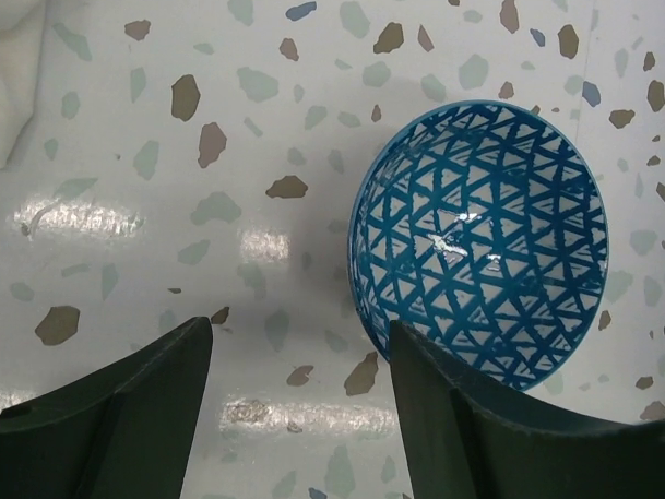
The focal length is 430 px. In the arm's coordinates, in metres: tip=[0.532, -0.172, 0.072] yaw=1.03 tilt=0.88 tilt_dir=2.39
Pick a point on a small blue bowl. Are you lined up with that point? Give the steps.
Small blue bowl: at (476, 246)
Where the gripper would land if lowered straight down: (274, 310)
Error right in the picture ≈ 0.100 m
Error up in the picture ≈ 0.031 m
Picture right, in the arm's axes = (cos(yaw), sin(yaw)) = (cos(1.03), sin(1.03)) = (0.515, 0.857)
Picture up, in the arm's axes = (-sin(yaw), cos(yaw)) = (-0.857, 0.515)
Move = error right * picture right + error up * picture up = 0.100 * (0.515, 0.857) + 0.031 * (-0.857, 0.515) = (0.025, 0.102) m
New position = tip + move = (0.532, -0.172) + (0.025, 0.102) = (0.557, -0.070) m
Length of the move = sqrt(0.025^2 + 0.102^2) = 0.105 m
Lined up (within 0.02 m)? 0.105 >= 0.02, so no
